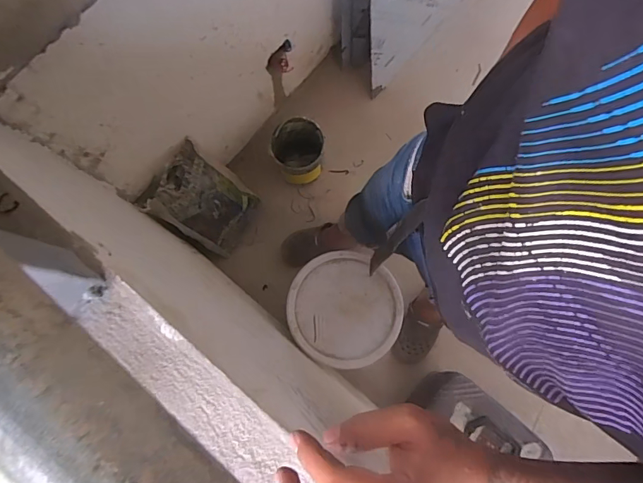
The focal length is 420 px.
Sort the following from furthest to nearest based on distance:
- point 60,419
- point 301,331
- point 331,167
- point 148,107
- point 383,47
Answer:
point 331,167 → point 383,47 → point 301,331 → point 148,107 → point 60,419

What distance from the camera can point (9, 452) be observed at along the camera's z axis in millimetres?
130

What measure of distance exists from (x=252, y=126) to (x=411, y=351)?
0.90 m

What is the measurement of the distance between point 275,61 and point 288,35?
0.286ft

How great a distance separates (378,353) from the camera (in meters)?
1.05

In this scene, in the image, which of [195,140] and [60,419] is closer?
[60,419]

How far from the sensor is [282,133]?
135.1 cm

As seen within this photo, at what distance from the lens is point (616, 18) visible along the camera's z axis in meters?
0.19

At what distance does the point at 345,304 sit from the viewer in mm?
1072

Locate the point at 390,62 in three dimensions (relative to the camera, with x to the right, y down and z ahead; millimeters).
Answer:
(232, -598, 1411)

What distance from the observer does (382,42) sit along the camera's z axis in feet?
4.21

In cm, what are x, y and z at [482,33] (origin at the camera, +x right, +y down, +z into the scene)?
(57.0, -73.2, 148.6)

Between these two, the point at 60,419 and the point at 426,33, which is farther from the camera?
the point at 426,33

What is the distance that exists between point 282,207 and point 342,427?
3.838ft

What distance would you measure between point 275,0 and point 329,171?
55.0 centimetres

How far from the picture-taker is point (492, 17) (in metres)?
1.48

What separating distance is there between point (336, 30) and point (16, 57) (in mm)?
1079

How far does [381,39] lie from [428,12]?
24.1 centimetres

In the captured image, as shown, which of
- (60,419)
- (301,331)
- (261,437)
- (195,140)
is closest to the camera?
(60,419)

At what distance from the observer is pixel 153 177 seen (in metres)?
1.12

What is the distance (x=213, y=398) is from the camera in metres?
0.40

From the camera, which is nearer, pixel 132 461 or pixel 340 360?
pixel 132 461

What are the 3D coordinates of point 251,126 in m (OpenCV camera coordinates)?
(-0.237, -0.389, 1.428)
